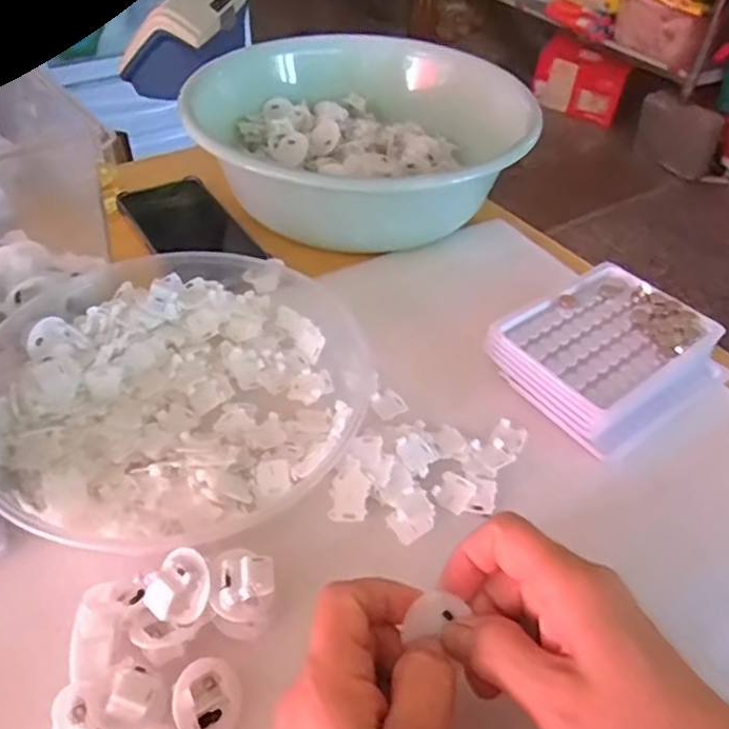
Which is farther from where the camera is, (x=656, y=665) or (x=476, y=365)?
(x=476, y=365)

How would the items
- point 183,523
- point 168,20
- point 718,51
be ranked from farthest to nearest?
point 718,51 > point 168,20 > point 183,523

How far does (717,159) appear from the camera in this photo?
2136mm

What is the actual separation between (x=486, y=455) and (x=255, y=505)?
13.7 centimetres

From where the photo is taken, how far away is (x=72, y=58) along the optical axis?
1.58 meters

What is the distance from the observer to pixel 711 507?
0.37 m

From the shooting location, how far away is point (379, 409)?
1.334 feet

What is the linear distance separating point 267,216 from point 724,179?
6.952ft

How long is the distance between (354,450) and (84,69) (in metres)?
1.58

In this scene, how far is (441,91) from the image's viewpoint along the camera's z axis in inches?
24.40

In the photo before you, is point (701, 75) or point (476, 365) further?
point (701, 75)

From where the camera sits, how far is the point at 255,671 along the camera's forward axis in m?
0.29

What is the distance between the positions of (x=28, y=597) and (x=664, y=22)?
2.37 meters

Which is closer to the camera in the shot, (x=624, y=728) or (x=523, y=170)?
(x=624, y=728)

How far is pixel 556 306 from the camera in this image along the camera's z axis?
435mm

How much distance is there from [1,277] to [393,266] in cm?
28.8

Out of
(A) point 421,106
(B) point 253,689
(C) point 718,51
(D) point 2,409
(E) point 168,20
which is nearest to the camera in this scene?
(B) point 253,689

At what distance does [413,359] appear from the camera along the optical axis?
0.44m

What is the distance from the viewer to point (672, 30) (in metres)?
2.02

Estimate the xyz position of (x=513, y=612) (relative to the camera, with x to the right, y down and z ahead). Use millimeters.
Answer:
(63, 104, 268)

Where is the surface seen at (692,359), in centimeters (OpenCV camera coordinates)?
(21.1, -0.3, 41.1)

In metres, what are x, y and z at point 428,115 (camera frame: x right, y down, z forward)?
(0.064, -0.251, 0.643)

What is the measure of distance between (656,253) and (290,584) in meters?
1.91
